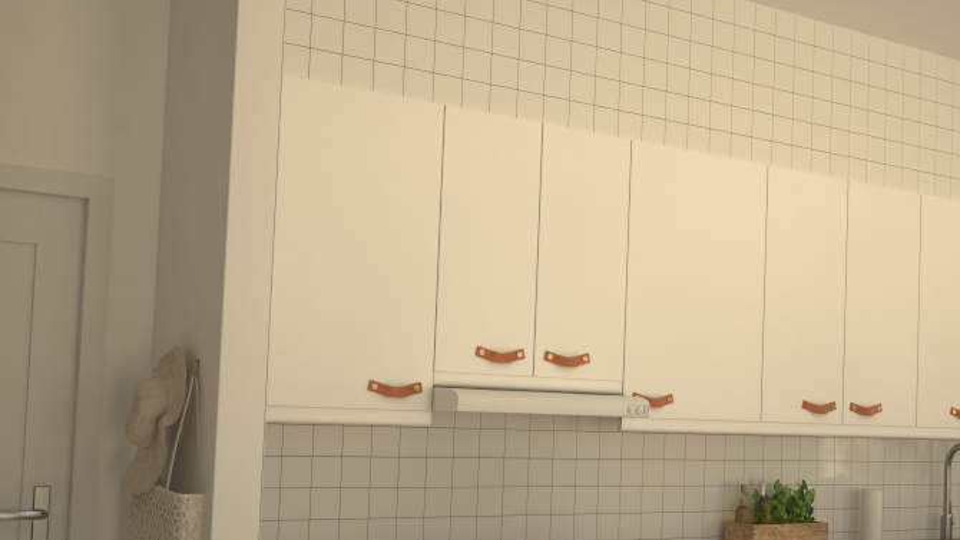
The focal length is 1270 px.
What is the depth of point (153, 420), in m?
3.24
